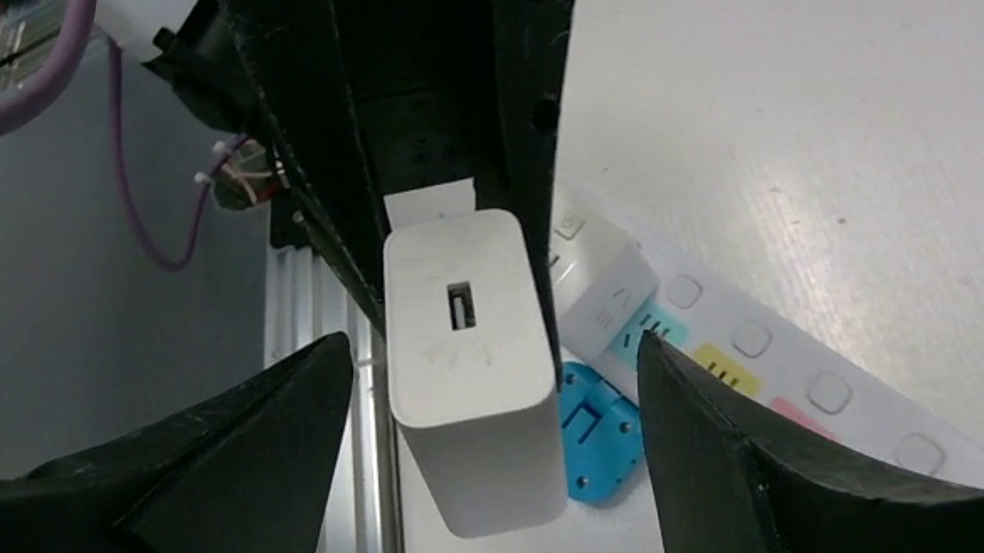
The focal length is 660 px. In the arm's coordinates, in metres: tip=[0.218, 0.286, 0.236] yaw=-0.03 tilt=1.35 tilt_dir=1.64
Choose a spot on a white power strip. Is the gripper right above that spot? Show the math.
White power strip: at (734, 337)
Going straight down, the gripper lands at: (491, 349)
Error right in the picture ~ 0.040 m
Error up in the picture ~ 0.063 m
Picture right, in the arm's axes = (cos(yaw), sin(yaw)) = (cos(-0.03), sin(-0.03)) = (1.000, -0.030)
Picture up, in the arm's axes = (-sin(yaw), cos(yaw)) = (0.030, 1.000)
Move = error right * picture right + error up * picture up = 0.040 * (1.000, -0.030) + 0.063 * (0.030, 1.000) = (0.042, 0.062) m
New position = tip + move = (0.218, 0.286) + (0.042, 0.062) = (0.260, 0.348) m
Distance to move = sqrt(0.042**2 + 0.062**2) = 0.075 m
Lined up (within 0.02 m)? 0.075 >= 0.02, so no
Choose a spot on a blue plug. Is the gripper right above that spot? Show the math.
Blue plug: at (599, 421)
Going straight down, the gripper lands at: (491, 349)
Error right in the picture ~ -0.033 m, ignoring height (the point only appears right of the landing spot because of the viewpoint)
Error up in the picture ~ 0.031 m, ignoring height (the point only appears below the landing spot because of the viewpoint)
Picture right, in the arm's axes = (cos(yaw), sin(yaw)) = (cos(-0.03), sin(-0.03)) = (1.000, -0.030)
Picture up, in the arm's axes = (-sin(yaw), cos(yaw)) = (0.030, 1.000)
Move = error right * picture right + error up * picture up = -0.033 * (1.000, -0.030) + 0.031 * (0.030, 1.000) = (-0.032, 0.032) m
New position = tip + move = (0.218, 0.286) + (-0.032, 0.032) = (0.186, 0.318) m
Distance to move = sqrt((-0.032)**2 + 0.032**2) = 0.045 m
Lined up (within 0.02 m)? 0.045 >= 0.02, so no
